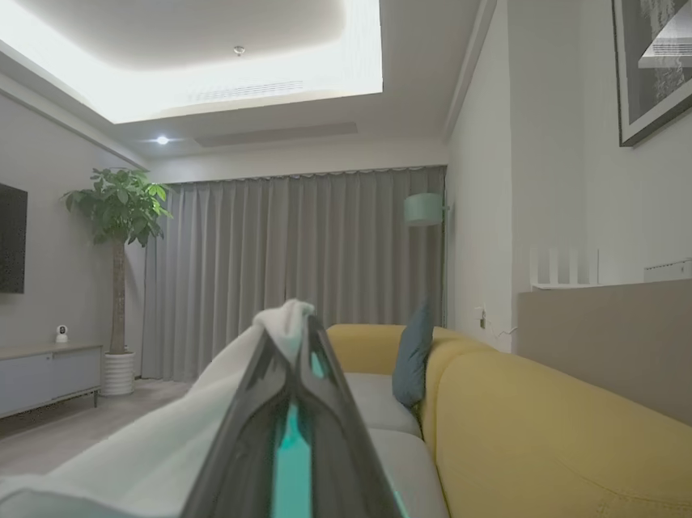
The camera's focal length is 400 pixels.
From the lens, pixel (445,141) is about 3.844 meters away.
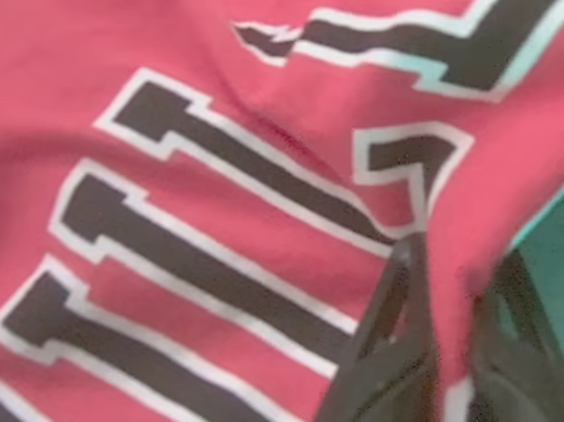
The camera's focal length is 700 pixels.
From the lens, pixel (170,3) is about 0.129 meters away.
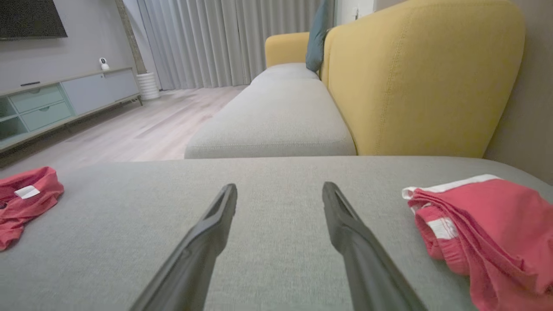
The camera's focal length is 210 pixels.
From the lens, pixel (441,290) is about 0.200 meters away.
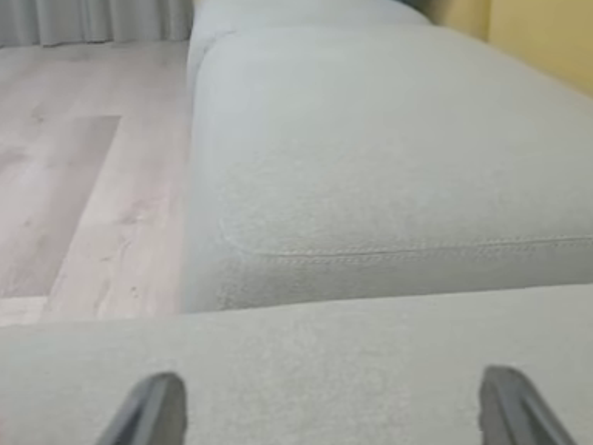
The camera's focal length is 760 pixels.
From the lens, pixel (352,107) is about 0.910 meters away.
